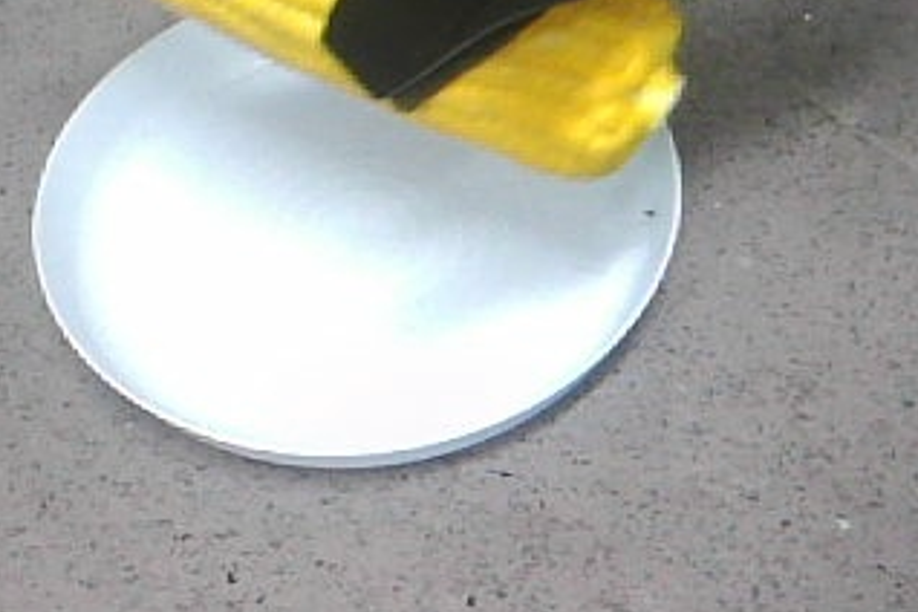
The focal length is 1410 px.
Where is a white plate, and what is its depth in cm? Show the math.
Location: (298, 275)
Endpoints: (40, 197), (625, 331)
Size in the image = sqrt((625 - 40)^2 + (331 - 197)^2) = 600 px
Real size ≈ 17.2 cm
Distance from the camera = focal length * real size / size in the image = 1410 * 17.2 / 600 = 40.4 cm
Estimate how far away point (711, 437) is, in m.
0.373
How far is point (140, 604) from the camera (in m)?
0.359
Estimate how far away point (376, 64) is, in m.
0.323
